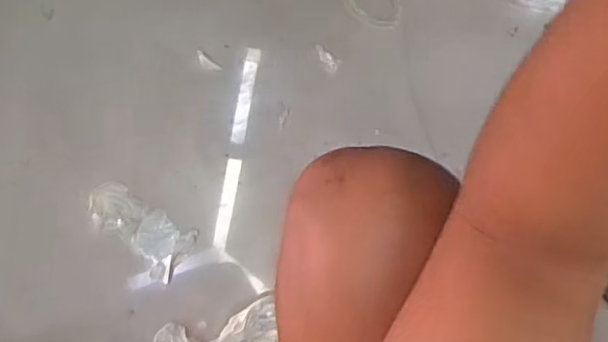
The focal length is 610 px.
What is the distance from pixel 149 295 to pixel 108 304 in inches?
2.11

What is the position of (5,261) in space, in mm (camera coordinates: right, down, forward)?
(-391, 118, 778)

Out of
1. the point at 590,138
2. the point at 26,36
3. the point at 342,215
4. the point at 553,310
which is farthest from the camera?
the point at 26,36

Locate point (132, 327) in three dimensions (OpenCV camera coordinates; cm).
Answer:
(-21.5, 19.4, 75.6)

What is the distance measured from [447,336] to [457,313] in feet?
0.035

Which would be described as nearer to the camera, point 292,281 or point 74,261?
point 292,281

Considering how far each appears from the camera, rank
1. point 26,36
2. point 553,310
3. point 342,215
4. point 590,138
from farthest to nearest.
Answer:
point 26,36, point 342,215, point 553,310, point 590,138

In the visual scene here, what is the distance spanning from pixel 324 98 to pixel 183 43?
0.185 meters

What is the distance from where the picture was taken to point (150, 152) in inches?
29.31

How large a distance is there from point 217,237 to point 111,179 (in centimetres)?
15.0

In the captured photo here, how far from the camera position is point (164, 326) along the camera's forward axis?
0.746 meters

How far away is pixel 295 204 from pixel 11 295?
0.546m

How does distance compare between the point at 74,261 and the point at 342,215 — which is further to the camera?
the point at 74,261

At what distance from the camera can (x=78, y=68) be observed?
0.735 meters

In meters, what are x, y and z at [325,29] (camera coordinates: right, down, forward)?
(0.024, -0.171, 0.727)

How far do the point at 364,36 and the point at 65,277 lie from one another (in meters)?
0.473

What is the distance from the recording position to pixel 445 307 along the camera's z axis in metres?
0.268

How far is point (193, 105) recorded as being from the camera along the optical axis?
73.9cm

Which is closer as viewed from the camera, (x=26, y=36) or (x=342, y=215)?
(x=342, y=215)

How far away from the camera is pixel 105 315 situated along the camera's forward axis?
0.757 meters

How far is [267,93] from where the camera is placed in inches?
28.79

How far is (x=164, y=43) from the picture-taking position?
73.5cm

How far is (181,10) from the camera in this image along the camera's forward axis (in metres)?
0.736
